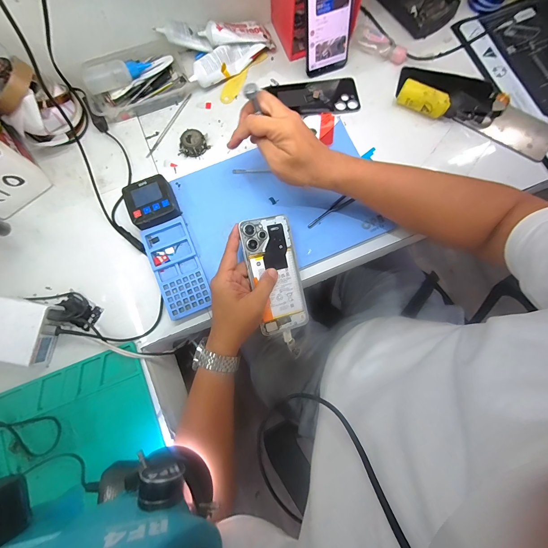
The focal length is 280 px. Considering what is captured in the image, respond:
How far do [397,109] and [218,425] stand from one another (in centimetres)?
57.4

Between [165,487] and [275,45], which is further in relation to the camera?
[275,45]

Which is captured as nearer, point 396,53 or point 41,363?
point 41,363

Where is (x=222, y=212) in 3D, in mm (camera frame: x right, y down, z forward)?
(-84, -101, 455)

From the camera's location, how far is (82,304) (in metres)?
0.43

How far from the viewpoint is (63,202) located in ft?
1.52

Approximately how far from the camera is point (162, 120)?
1.612ft

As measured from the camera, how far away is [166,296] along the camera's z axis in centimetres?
41.8

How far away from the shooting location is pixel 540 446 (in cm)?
16.4

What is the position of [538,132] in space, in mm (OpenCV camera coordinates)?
(439, -236, 462)

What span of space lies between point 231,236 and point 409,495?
32.2cm

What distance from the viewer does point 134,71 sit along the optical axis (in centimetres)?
46.7

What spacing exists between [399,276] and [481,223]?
0.28 metres

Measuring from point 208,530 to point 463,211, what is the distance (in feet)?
1.30

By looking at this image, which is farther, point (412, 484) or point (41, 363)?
point (41, 363)

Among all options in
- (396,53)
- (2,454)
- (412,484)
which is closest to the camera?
(412,484)

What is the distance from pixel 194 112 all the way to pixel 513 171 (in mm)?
554

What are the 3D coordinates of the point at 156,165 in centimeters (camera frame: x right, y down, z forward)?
(-19.9, -18.4, 47.3)

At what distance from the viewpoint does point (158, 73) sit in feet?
1.62

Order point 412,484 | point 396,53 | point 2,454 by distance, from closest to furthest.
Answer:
point 412,484 → point 2,454 → point 396,53

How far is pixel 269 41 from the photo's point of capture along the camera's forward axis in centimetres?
49.1

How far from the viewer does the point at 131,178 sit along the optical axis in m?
0.46

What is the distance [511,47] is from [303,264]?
53.9 centimetres
